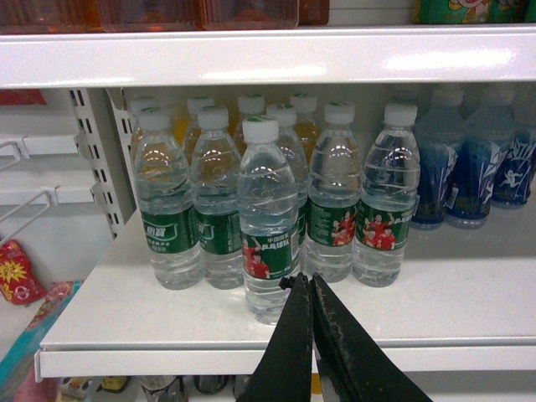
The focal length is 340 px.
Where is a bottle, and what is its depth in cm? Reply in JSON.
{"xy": [386, 205], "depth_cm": 37.1}
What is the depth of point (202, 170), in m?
0.359
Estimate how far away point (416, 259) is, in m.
0.477
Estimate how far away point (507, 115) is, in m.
0.473
